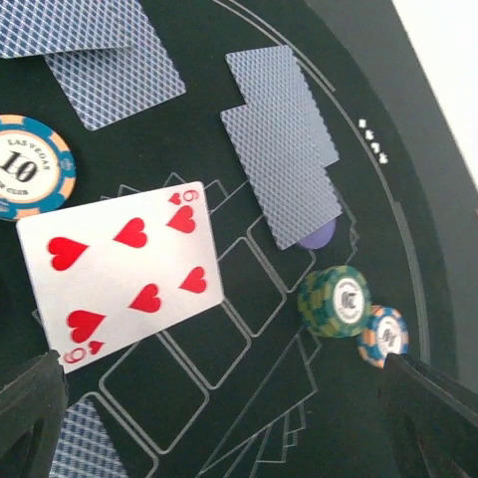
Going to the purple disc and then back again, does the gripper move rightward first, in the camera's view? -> yes
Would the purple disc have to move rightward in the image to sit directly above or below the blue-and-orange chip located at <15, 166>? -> no
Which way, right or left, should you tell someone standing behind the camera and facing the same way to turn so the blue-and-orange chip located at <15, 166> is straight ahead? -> left
